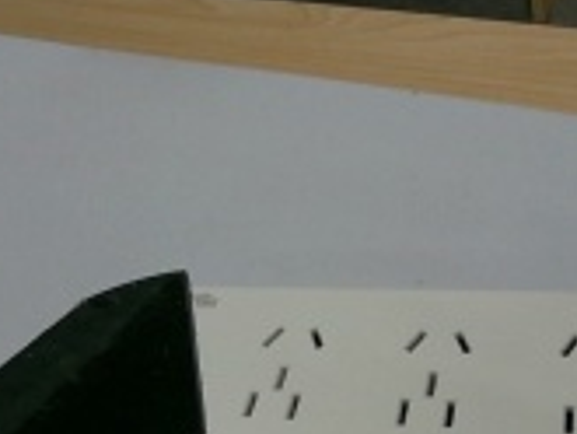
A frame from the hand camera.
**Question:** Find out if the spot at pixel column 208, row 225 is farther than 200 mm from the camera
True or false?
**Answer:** True.

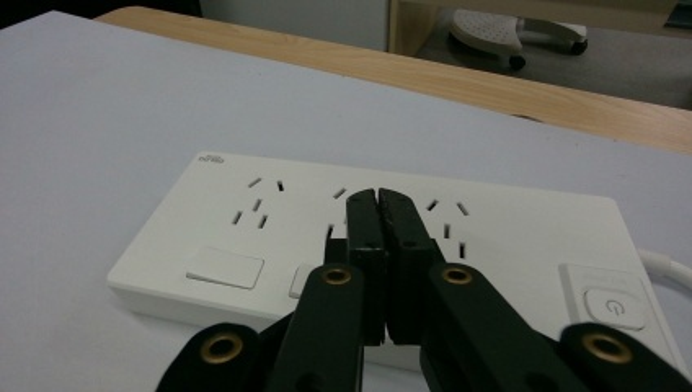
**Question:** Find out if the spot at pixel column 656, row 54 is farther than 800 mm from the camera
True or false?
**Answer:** True.

